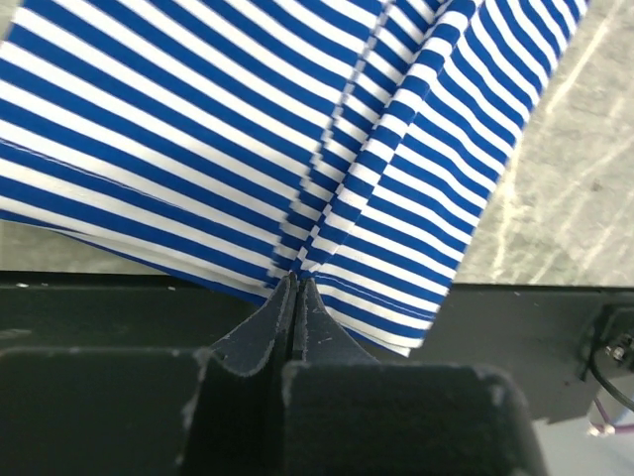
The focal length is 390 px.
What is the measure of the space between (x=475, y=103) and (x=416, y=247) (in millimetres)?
69

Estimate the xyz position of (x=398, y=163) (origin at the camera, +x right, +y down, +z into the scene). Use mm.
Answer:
(35, -32, 162)

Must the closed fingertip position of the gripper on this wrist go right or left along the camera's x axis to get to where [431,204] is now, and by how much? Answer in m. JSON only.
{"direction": "right", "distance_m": 0.058}

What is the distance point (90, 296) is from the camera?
0.137m

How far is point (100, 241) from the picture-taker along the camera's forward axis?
129mm

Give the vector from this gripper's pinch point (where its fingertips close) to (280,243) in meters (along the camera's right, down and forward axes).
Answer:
(-0.008, -0.017, 0.006)

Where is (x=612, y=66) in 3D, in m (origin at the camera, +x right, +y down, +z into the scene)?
(0.176, -0.103, 0.228)

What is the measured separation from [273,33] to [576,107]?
0.190 metres

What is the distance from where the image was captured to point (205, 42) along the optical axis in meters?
0.126

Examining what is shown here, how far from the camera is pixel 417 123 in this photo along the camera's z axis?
16.1cm

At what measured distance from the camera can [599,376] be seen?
1.076 feet

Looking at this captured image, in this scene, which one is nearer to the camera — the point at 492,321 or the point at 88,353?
the point at 88,353

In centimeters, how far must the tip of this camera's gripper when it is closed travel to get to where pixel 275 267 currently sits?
1.4

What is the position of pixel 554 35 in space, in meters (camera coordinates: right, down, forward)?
(0.111, -0.095, 0.178)

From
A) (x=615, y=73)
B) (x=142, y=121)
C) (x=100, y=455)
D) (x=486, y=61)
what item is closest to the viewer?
(x=100, y=455)

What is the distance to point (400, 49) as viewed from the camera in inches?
6.01

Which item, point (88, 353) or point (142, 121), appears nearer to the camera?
point (88, 353)

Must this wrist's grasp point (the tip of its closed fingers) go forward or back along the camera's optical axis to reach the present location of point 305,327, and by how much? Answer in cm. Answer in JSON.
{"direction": "back", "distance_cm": 5.4}

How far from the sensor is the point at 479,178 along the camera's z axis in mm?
186

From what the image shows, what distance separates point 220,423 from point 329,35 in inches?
5.40

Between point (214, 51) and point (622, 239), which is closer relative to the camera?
point (214, 51)

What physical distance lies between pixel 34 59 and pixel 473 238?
0.683 feet

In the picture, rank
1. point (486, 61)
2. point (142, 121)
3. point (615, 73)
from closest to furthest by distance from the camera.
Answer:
point (142, 121)
point (486, 61)
point (615, 73)

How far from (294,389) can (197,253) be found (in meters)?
0.118

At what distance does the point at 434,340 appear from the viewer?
0.229 metres

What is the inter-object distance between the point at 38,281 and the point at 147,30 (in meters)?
0.089

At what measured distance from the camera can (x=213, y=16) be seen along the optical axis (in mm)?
125
